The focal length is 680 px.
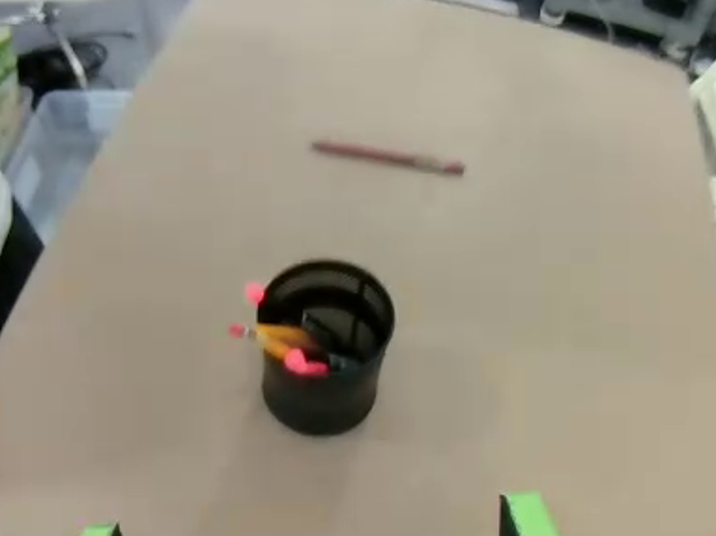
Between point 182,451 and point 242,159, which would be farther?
point 242,159

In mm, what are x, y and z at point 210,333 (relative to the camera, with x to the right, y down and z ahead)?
(-110, 48, 498)

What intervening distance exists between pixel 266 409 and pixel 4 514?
202mm

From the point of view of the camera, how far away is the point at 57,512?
16.02 inches

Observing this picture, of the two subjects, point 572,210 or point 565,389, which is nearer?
point 565,389

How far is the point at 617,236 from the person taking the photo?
59.3cm

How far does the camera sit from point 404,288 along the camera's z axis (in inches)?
21.16

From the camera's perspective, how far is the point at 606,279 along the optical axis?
564 millimetres

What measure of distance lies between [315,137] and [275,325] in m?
0.25

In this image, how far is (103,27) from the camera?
7.145 ft

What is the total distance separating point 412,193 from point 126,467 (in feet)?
1.09

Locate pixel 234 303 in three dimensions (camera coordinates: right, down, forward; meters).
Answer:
(-0.095, 0.027, 0.515)

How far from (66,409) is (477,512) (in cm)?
30.2

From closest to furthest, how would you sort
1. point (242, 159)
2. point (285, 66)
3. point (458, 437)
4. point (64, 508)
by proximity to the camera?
1. point (64, 508)
2. point (458, 437)
3. point (242, 159)
4. point (285, 66)

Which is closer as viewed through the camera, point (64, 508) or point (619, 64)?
point (64, 508)

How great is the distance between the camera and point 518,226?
0.59 metres

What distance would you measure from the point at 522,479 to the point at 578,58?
0.51 m

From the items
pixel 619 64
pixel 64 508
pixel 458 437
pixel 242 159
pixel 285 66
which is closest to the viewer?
pixel 64 508

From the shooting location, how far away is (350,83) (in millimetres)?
676

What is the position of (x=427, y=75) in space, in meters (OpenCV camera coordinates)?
(0.074, -0.203, 0.695)

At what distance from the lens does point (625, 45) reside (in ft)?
7.44

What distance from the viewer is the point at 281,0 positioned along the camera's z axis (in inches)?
29.73

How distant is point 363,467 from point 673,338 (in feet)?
0.95
